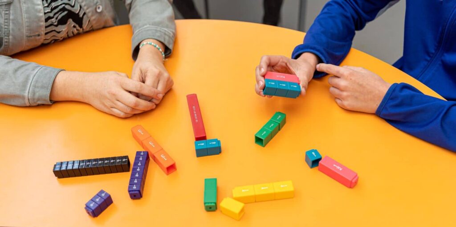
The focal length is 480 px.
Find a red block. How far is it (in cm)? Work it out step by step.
Position in the image: (196, 117)
Edge pixels: (191, 94), (201, 139)
Size in the image = sqrt((201 - 191)**2 + (139 - 94)**2) = 46 px
True size ~ 8.0 cm
Depth = focal length * true size / size in the image = 480 * 8.0 / 46 = 83.5 cm
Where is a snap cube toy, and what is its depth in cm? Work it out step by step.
Position in the image: (91, 167)
Edge pixels: (52, 171), (129, 163)
Size in the image = sqrt((129 - 52)**2 + (171 - 163)**2) = 77 px
True size ~ 11.8 cm
Depth = focal length * true size / size in the image = 480 * 11.8 / 77 = 73.6 cm
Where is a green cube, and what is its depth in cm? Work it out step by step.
Position in the image: (210, 194)
Edge pixels: (210, 178), (210, 210)
Size in the image = 210 - 178 = 32 px
True size ~ 4.7 cm
Depth = focal length * true size / size in the image = 480 * 4.7 / 32 = 70.5 cm
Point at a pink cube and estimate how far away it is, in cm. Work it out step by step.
Position in the image: (338, 171)
Edge pixels: (319, 161), (356, 183)
Size in the image = sqrt((356 - 319)**2 + (183 - 161)**2) = 43 px
True size ~ 6.4 cm
Depth = focal length * true size / size in the image = 480 * 6.4 / 43 = 71.4 cm
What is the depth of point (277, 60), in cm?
88.3
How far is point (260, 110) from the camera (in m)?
0.85
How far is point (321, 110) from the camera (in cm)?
84.9
